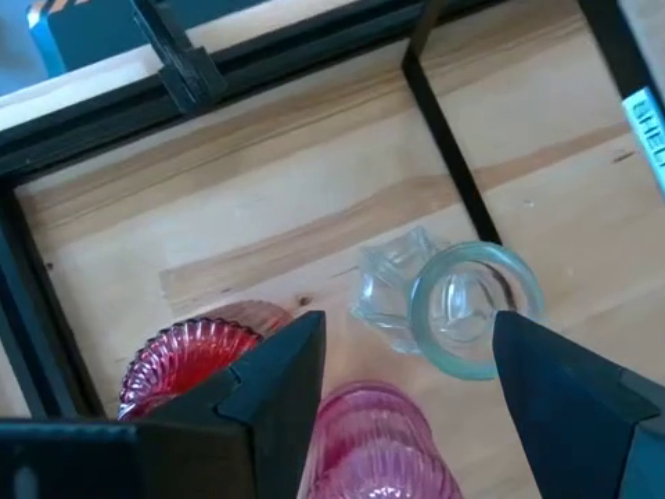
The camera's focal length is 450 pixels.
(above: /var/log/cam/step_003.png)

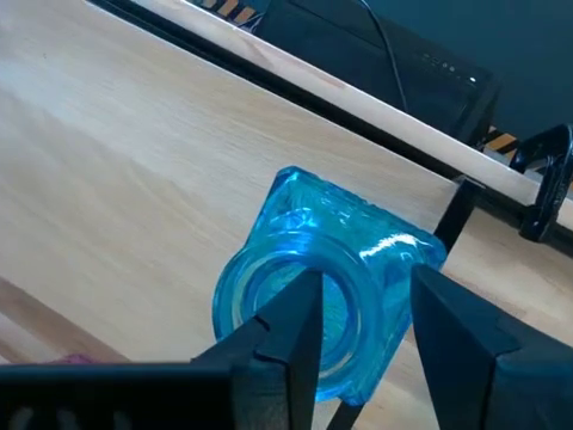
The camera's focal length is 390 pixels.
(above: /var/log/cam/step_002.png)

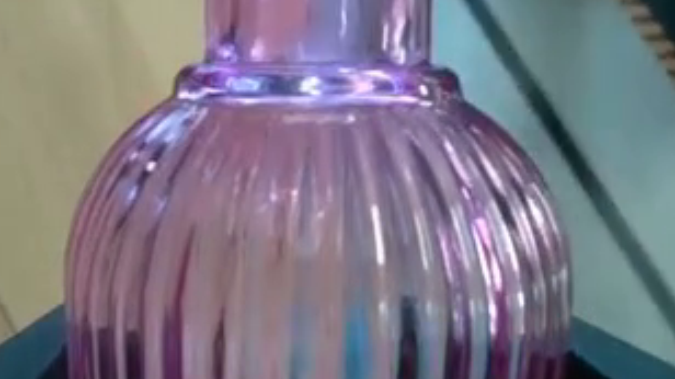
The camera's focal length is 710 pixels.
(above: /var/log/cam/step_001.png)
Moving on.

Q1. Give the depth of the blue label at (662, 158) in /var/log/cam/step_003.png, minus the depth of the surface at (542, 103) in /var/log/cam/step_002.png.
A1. -0.924 m

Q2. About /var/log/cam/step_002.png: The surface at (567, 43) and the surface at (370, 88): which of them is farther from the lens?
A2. the surface at (567, 43)

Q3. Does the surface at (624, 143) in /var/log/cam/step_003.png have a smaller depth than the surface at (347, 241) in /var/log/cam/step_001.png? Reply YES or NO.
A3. NO

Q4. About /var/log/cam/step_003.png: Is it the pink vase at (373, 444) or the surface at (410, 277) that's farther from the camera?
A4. the surface at (410, 277)

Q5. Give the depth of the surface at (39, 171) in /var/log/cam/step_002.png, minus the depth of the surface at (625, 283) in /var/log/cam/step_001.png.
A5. -1.619 m

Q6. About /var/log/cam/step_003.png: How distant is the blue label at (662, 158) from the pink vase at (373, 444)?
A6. around 0.127 m

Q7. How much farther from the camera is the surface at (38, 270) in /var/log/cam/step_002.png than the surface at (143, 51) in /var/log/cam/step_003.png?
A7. 0.039 m

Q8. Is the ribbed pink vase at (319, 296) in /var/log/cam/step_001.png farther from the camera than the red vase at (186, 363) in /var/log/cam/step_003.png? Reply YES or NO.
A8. NO

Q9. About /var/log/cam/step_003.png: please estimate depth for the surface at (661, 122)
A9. around 0.097 m

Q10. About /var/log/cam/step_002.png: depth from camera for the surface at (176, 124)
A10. around 0.251 m

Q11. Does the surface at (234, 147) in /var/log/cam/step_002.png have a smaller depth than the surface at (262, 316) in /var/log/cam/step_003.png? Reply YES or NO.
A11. NO

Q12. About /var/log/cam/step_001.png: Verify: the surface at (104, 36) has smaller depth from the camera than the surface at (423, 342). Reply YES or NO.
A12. NO

